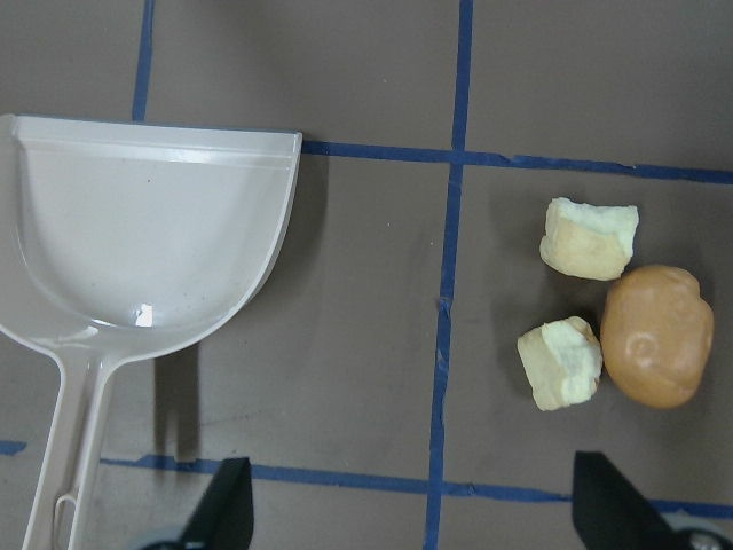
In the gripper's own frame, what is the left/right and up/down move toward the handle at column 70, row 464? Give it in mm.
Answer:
Left: 190 mm, down: 68 mm.
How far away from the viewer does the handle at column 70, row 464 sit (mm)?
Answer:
About 312 mm.
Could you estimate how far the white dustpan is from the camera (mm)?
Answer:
About 375 mm.
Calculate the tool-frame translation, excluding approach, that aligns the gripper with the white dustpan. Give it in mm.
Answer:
Left: 174 mm, up: 69 mm.
